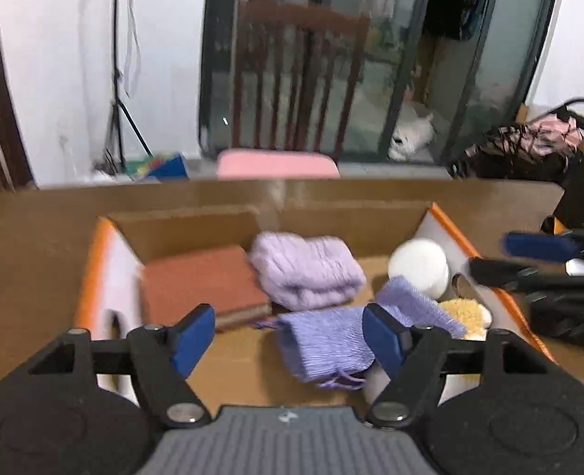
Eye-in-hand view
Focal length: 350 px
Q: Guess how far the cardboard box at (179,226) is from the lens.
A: 0.300 metres.
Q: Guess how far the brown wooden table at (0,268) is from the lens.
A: 0.282 metres.
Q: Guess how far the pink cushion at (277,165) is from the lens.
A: 1.034 metres.
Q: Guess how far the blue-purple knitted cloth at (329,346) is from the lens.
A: 0.237 metres.
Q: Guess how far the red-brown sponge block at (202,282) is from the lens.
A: 0.283 metres.
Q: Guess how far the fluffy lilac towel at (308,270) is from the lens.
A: 0.299 metres.
